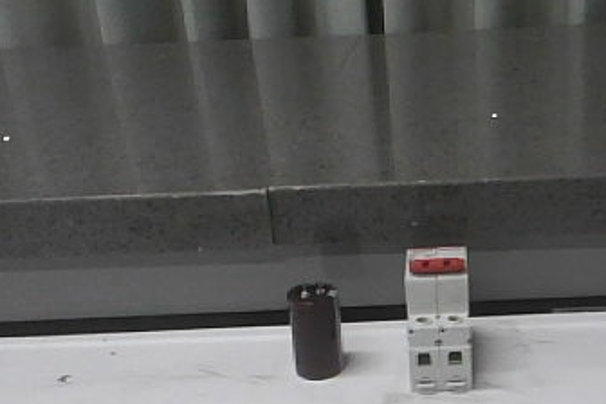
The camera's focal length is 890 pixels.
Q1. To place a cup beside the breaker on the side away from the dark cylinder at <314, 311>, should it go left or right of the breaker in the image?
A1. right

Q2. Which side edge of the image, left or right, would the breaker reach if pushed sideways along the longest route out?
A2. left

